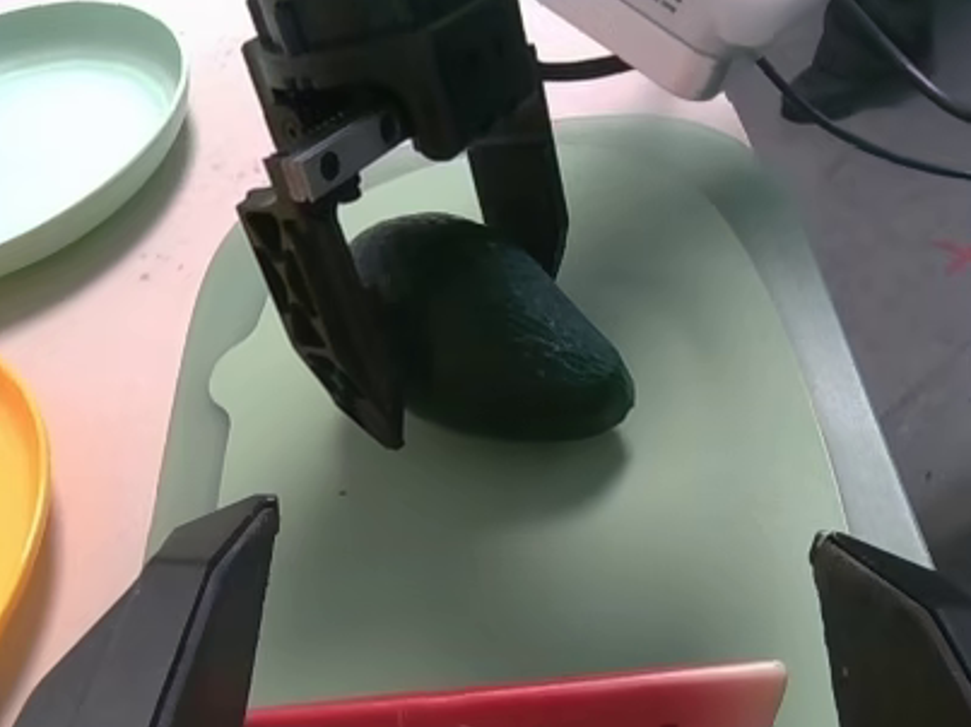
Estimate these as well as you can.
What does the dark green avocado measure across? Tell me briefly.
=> Maybe 0.045 m.
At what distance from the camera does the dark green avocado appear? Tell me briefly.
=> Roughly 0.237 m.
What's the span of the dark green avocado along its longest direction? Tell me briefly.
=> It's 0.064 m long.
